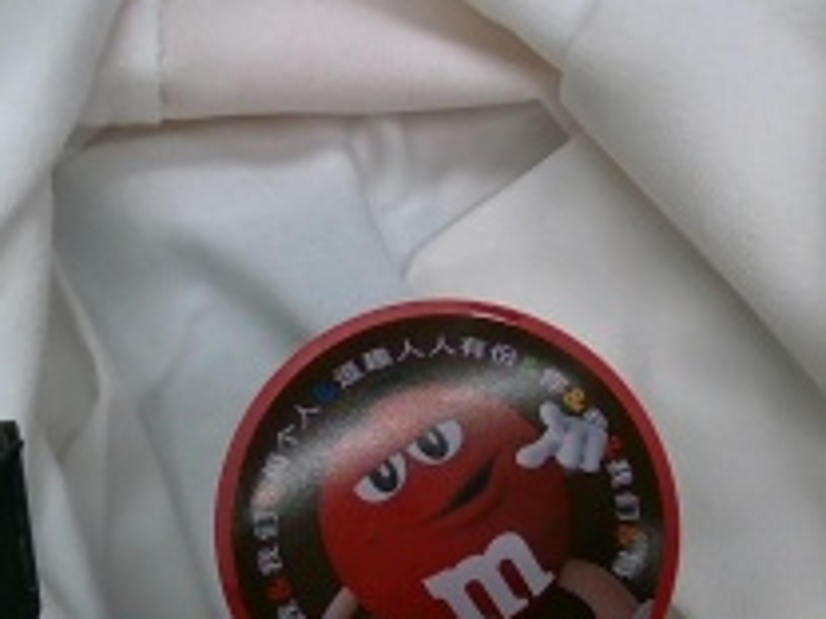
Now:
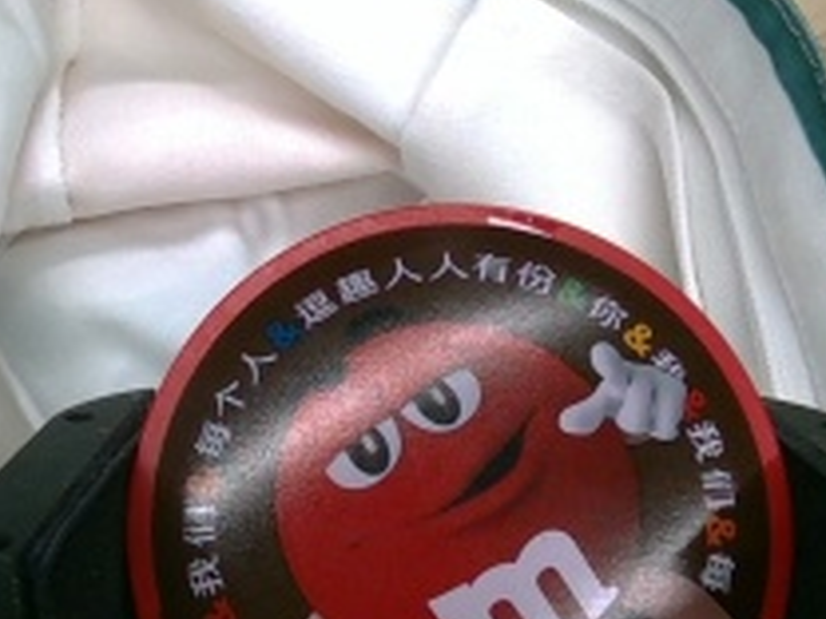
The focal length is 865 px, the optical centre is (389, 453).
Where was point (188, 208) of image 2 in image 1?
[298, 122]
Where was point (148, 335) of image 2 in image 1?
[235, 265]
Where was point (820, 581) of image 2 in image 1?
on the gripper
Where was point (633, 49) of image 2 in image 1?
out of view
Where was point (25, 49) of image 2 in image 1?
out of view
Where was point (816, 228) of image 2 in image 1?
out of view
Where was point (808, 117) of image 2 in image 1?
out of view
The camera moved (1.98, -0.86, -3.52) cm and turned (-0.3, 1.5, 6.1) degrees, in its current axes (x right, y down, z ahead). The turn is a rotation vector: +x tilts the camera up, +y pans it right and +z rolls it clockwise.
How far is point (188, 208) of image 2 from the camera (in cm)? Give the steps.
In image 1: (298, 122)
Lens distortion: small
Corrected for the turn = (298, 122) rotated by (0.3, -1.5, -6.1) degrees = (240, 128)
Shift in y = 128 − 208 = -80 px
Pixels from centre = 128 − 453 = -325 px
Depth = (focal length × move down − pixels from centre × move ahead) / shift = (865 × (-0.86) − (-325) × (-3.52)) / (-80) = (-743.9 − 1144) / (-80) = -1887.9 / (-80) = 23.6 cm
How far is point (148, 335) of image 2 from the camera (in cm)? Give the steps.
In image 1: (235, 265)
Lens distortion: small
Corrected for the turn = (235, 265) rotated by (0.3, -1.5, -6.1) degrees = (192, 278)
Shift in y = 278 − 335 = -57 px
Pixels from centre = 278 − 453 = -175 px
Depth = (focal length × move down − pixels from centre × move ahead) / shift = (865 × (-0.86) − (-175) × (-3.52)) / (-57) = (-743.9 − 616) / (-57) = -1359.9 / (-57) = 23.9 cm
